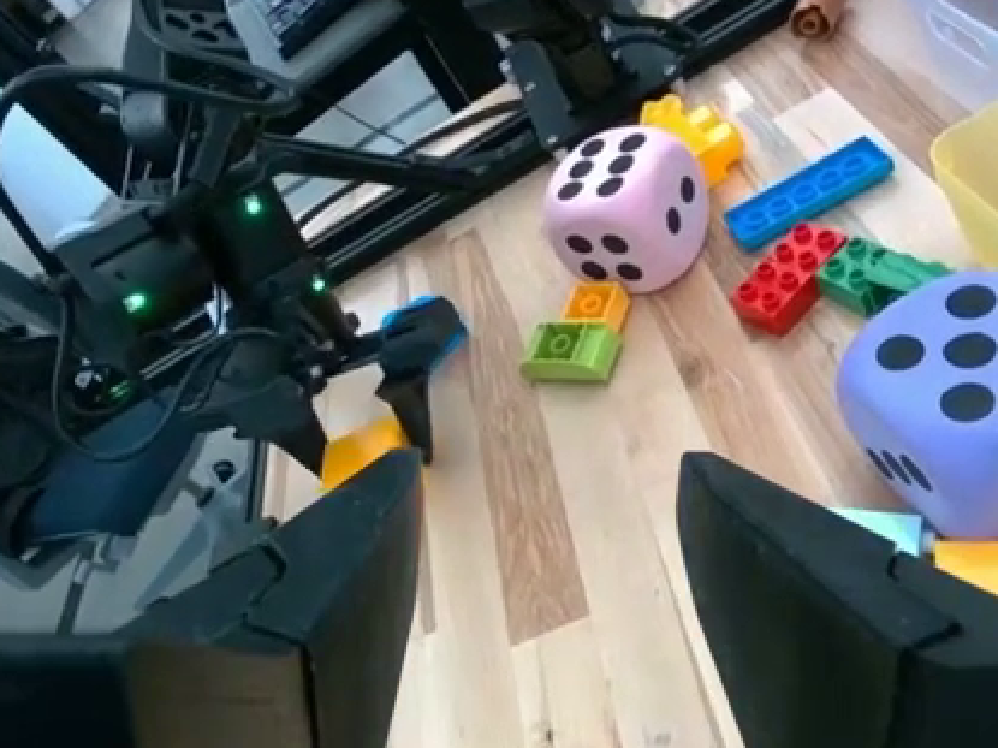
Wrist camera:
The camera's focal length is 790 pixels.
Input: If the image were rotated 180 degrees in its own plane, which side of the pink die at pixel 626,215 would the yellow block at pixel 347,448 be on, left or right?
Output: Right.
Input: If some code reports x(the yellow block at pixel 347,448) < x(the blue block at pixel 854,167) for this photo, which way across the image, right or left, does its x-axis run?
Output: Right.
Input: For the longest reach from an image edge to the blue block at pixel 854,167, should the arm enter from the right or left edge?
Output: Left.
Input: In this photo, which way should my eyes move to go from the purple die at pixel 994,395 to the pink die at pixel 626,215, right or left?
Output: Left.
